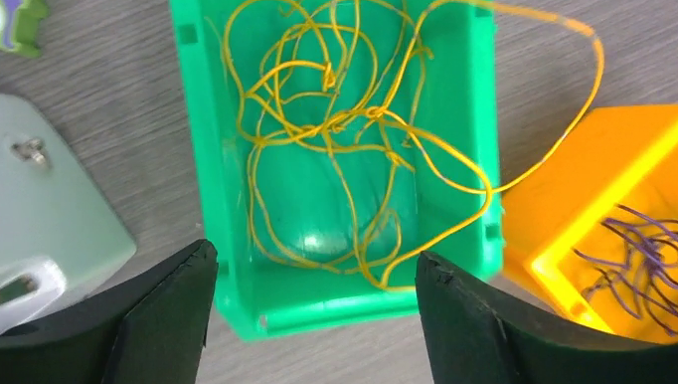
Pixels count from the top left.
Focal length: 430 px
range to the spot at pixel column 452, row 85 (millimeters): 187
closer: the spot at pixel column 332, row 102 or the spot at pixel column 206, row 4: spot at pixel column 206, row 4
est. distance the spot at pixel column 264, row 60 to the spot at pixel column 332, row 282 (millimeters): 123
